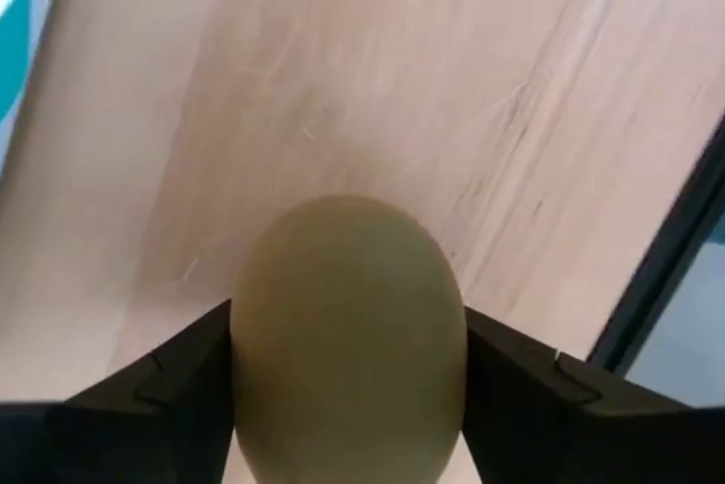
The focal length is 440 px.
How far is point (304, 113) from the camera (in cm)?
10.3
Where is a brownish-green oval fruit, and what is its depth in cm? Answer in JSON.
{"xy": [348, 327], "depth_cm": 7.4}
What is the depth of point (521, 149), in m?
0.119
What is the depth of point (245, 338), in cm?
8.0
